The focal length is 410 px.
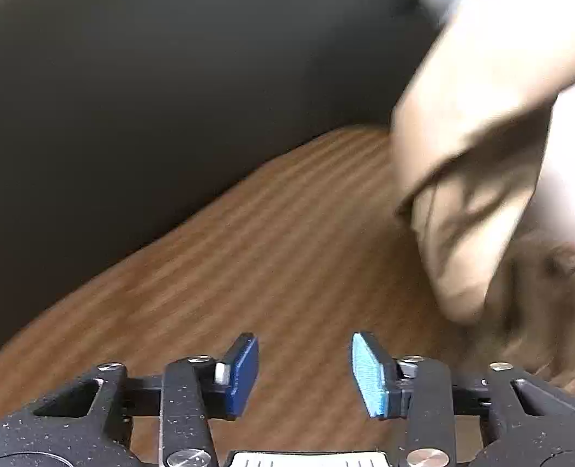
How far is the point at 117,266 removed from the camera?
0.358 meters

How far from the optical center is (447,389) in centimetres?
8.1

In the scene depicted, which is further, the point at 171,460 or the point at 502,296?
the point at 502,296

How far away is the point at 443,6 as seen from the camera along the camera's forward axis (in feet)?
1.646

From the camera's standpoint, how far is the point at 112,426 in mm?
72

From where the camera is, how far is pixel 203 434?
0.223ft

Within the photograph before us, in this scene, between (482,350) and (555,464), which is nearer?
(555,464)

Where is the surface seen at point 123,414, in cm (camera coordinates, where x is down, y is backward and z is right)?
(4.2, -8.3, -3.9)

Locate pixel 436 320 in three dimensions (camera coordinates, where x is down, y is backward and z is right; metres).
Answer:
(0.081, -0.356, 0.139)

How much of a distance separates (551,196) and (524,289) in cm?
31.6

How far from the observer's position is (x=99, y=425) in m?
0.067

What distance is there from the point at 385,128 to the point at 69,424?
595mm

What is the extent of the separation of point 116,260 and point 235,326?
130mm

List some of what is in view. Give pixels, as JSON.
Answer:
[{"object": "tan garment", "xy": [510, 104]}]

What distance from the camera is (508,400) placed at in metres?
0.074

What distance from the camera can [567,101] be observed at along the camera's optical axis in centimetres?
51.4

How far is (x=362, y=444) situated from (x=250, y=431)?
0.085m

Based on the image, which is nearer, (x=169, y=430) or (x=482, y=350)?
(x=169, y=430)
